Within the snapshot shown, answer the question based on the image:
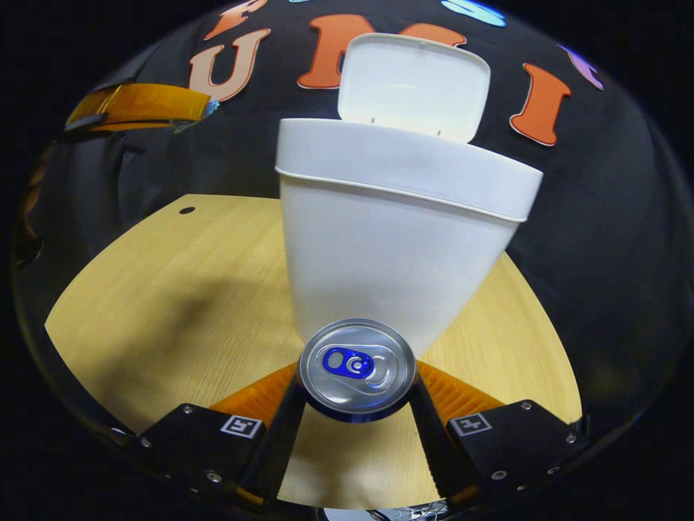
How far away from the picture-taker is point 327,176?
125 mm

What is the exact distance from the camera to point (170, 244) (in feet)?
1.442

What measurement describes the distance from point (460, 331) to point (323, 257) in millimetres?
267

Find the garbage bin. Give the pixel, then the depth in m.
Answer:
[395,245], 0.149 m

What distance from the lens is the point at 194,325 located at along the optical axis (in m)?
0.265

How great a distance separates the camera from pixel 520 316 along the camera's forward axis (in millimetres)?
341

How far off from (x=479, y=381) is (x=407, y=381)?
0.220m

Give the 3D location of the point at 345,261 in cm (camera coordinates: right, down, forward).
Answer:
(-0.1, 0.1, 16.4)

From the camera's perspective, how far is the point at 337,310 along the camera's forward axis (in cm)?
19.9

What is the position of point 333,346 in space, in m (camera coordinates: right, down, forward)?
(-0.007, 0.053, 0.118)

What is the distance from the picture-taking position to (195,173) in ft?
1.926

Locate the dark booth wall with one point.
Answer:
(611, 217)

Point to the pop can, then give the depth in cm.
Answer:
(356, 367), 10.8 cm

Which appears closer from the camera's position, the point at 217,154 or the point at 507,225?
the point at 507,225

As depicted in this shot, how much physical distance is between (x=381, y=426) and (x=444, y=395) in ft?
0.501

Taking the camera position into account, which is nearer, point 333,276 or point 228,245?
point 333,276

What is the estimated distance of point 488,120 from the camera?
34.7 centimetres

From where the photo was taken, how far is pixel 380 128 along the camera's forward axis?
0.344 ft

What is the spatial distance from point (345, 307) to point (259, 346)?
14.8 centimetres

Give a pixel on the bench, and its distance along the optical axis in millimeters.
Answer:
[163,304], 287 millimeters

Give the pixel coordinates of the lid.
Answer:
[415,85]

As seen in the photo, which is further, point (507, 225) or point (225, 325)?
point (225, 325)
